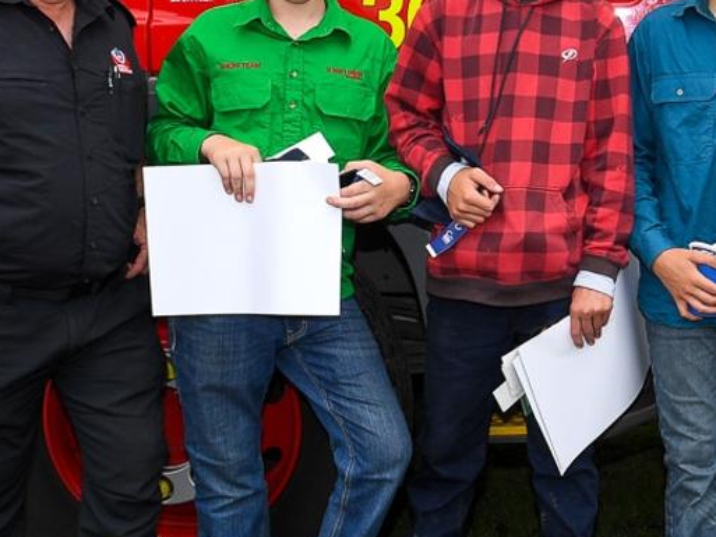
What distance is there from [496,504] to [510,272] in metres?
1.78

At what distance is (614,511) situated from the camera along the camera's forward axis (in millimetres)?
4230

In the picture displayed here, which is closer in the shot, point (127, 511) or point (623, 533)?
point (127, 511)

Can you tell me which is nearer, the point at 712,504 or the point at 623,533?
the point at 712,504

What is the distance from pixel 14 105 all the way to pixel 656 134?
4.28ft

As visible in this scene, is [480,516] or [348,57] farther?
[480,516]

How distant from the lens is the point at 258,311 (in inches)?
110

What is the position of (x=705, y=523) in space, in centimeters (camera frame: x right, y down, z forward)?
(75, 55, 284)

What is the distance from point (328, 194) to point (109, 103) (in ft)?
1.60

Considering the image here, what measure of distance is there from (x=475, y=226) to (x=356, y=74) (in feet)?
1.36

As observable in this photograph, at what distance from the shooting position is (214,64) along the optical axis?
110 inches

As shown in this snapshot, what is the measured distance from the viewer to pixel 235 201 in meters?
2.76

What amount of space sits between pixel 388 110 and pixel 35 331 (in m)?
0.86

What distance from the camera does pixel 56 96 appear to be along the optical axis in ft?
8.90

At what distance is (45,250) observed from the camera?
270cm

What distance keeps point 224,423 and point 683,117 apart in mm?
1167

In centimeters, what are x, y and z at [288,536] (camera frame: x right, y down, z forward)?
(-17, 66, 328)

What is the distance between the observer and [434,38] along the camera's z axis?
2.76 metres

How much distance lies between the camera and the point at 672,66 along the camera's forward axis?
2.72 m

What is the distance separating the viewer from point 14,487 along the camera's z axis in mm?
2931

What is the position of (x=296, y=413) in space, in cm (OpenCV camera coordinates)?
(-15, 35, 322)
